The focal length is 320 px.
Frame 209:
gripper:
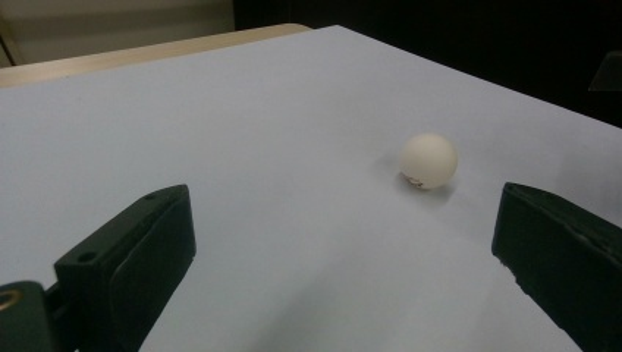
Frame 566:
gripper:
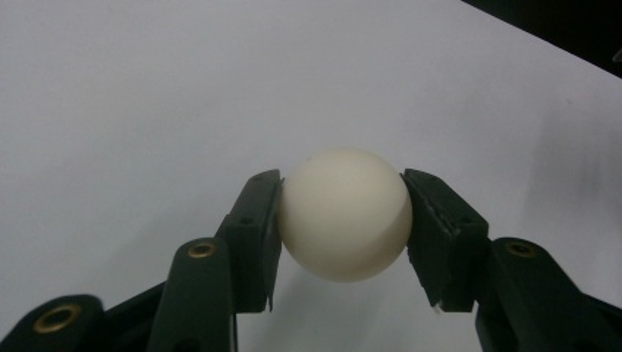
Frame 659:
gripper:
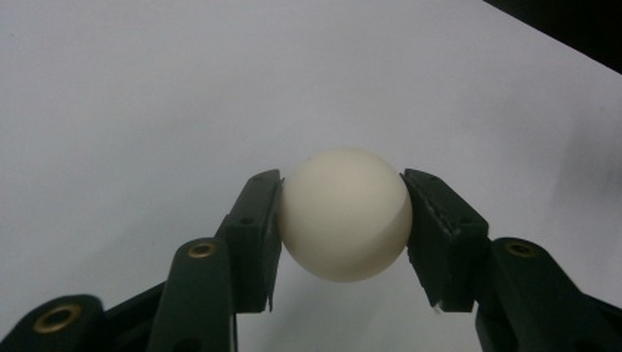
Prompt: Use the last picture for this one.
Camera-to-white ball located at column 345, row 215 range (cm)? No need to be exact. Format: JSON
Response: {"value_cm": 7}

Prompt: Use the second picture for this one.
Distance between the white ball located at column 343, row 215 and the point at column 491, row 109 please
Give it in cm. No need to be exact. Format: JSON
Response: {"value_cm": 23}

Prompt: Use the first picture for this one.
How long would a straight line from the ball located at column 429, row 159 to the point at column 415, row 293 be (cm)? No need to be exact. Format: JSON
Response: {"value_cm": 9}

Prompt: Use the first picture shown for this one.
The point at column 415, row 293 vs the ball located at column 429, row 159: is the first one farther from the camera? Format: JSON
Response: {"value": false}

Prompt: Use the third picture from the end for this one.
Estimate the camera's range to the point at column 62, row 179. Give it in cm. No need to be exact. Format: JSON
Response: {"value_cm": 20}

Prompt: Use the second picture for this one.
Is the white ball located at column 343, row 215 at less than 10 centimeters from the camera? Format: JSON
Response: {"value": true}

